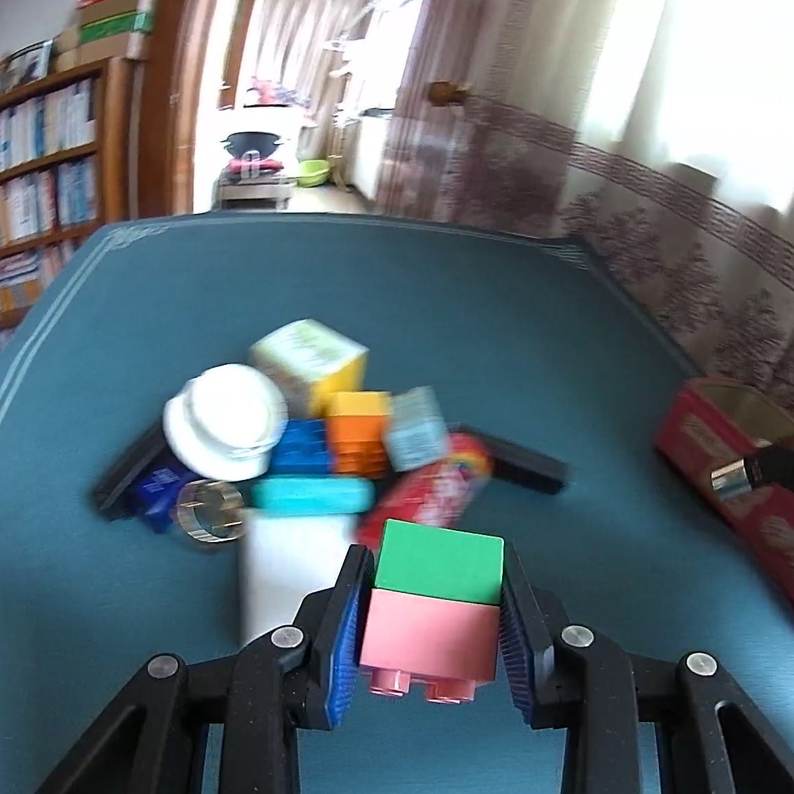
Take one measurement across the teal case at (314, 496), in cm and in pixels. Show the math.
Real size ≈ 5.8 cm
Edge pixels: (252, 496), (374, 496)
Apparent size = 374 - 252 = 122 px
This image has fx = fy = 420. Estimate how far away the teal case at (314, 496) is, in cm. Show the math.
Depth = focal length * real size / apparent size = 420 * 5.8 / 122 = 20.0 cm
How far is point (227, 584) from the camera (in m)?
0.17
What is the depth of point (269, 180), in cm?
253.4
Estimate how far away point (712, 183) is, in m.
0.38
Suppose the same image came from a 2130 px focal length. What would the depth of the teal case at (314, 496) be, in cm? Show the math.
Depth = focal length * real size / apparent size = 2130 * 5.8 / 122 = 101.3 cm
